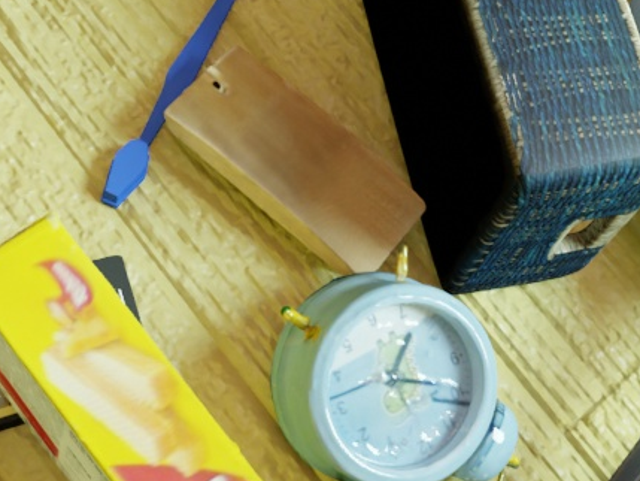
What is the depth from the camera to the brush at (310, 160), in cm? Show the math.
Opposite edges: (196, 77), (396, 246)
True span across the view: about 11.9 cm
Span in pixels = sqrt((396 - 196)^2 + (246 - 77)^2) = 262 px
Focal length: about 1370 px
Depth = focal length * true span / span in pixels = 1370 * 11.9 / 262 = 62.2 cm
